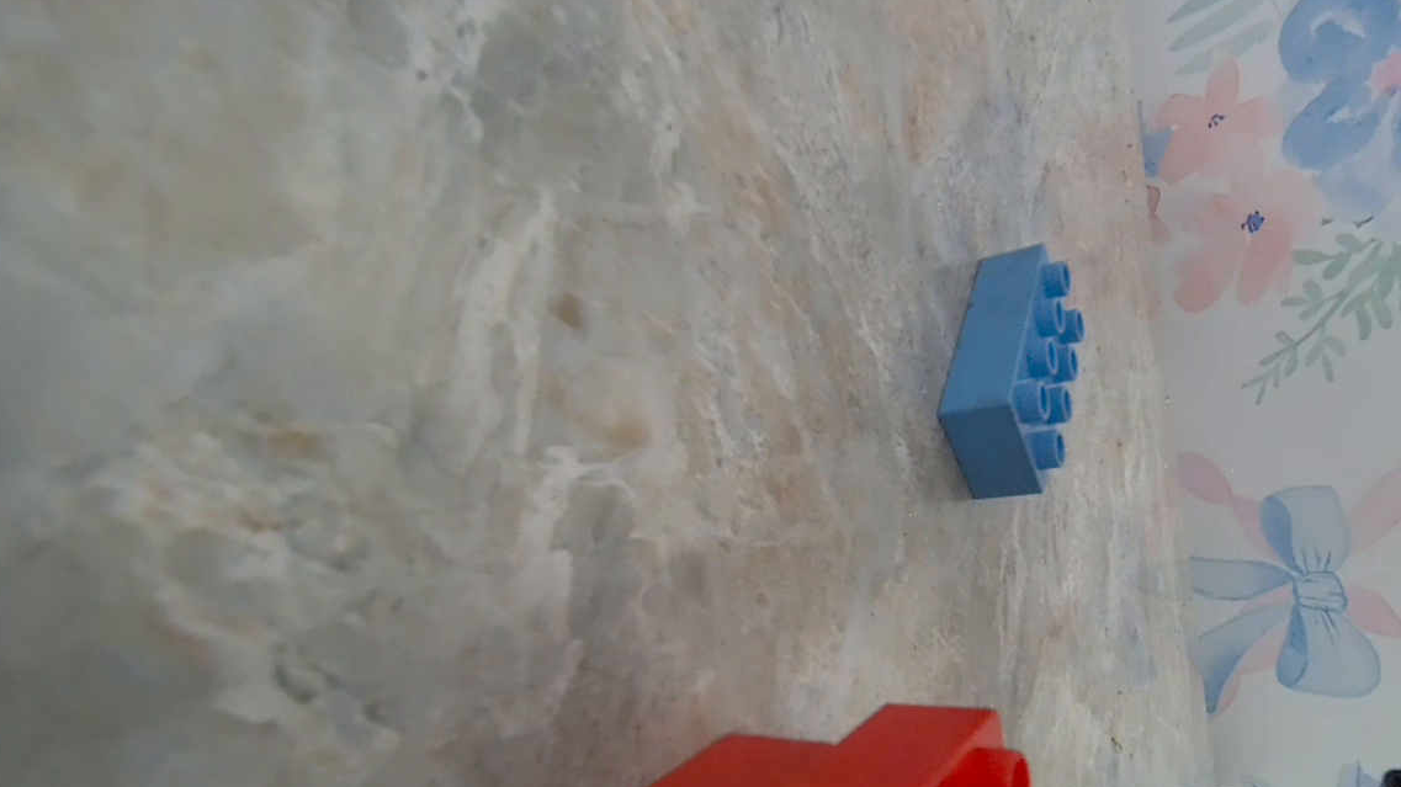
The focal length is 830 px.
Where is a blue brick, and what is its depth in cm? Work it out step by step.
Location: (1019, 367)
Edges: (992, 497), (1031, 247)
Span in the image = √((1031 − 992)² + (497 − 247)²) = 253 px
True span ≈ 6.9 cm
Distance = focal length × true span / span in the image = 830 × 6.9 / 253 = 22.6 cm
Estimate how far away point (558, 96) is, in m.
0.11
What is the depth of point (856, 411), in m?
0.17
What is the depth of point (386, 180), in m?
0.09
